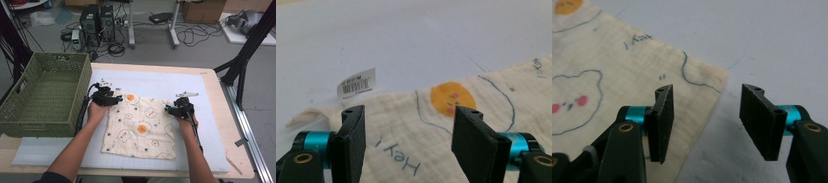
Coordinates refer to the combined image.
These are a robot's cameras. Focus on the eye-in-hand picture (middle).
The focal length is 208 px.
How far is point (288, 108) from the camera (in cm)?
14.8
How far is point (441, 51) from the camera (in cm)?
20.2
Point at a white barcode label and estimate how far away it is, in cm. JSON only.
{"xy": [357, 84], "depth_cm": 16.7}
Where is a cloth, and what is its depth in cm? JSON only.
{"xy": [521, 93], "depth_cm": 18.1}
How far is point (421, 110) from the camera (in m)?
0.16
